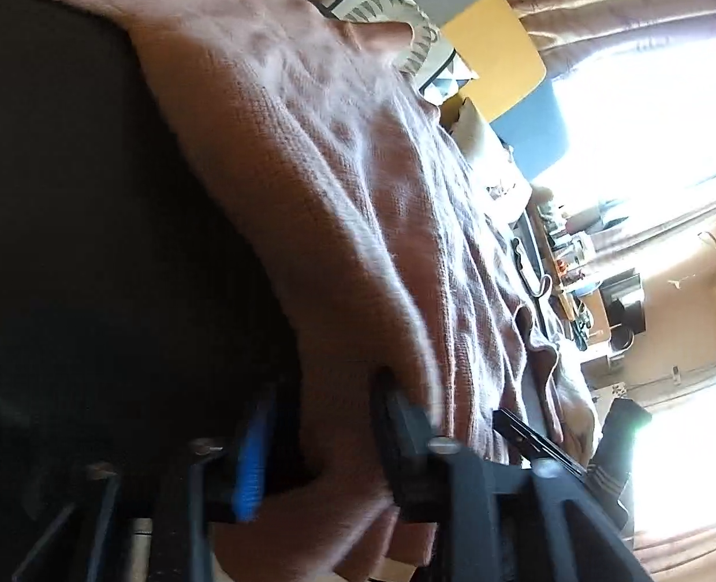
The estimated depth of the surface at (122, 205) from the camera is 4.3 inches.
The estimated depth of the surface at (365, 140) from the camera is 10.7 inches.
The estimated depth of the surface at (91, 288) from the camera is 3.7 inches.
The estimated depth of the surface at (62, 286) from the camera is 3.3 inches.
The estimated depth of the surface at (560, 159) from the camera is 48.6 inches.
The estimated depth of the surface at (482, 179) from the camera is 40.3 inches.
